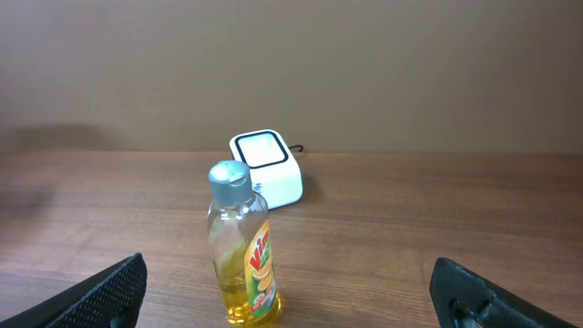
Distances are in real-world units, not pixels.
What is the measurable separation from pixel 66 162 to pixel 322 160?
603 millimetres

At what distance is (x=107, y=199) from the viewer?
1.720ft

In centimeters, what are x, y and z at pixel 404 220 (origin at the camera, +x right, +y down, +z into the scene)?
(16.0, 8.0, 40.9)

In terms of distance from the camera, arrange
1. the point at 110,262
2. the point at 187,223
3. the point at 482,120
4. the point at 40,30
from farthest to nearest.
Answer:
the point at 40,30 → the point at 482,120 → the point at 187,223 → the point at 110,262

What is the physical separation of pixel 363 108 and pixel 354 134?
0.183 ft

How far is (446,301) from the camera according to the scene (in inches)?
3.36

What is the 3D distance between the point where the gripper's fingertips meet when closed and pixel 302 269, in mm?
265

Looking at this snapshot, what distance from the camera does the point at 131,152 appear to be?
72.3cm

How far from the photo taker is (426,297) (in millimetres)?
297

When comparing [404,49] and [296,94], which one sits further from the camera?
[296,94]

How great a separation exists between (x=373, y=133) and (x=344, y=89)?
0.106 m

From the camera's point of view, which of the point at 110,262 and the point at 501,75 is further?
the point at 501,75

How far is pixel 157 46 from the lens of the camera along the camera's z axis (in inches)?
23.40

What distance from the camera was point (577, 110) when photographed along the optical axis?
1.665 feet

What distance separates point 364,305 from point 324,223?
0.138 metres

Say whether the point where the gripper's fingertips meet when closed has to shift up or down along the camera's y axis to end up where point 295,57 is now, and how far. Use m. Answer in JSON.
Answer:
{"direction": "up", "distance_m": 0.233}

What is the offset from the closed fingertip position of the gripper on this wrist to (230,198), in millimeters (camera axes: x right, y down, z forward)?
(-43, -9, 126)

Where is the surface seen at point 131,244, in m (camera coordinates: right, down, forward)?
(-0.217, 0.113, 0.406)

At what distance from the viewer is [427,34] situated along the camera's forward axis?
0.495m

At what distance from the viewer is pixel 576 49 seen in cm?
46.7

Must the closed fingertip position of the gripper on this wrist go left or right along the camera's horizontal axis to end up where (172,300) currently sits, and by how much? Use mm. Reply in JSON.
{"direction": "left", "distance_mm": 125}

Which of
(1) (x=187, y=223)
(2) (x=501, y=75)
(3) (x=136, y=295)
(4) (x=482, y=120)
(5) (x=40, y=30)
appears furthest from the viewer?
(5) (x=40, y=30)

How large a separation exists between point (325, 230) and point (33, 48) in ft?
2.459

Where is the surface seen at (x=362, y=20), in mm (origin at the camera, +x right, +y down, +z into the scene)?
(126, -245, 504)

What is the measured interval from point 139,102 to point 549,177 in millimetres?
802

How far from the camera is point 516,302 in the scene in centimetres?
6.5

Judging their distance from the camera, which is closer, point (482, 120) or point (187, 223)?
point (187, 223)
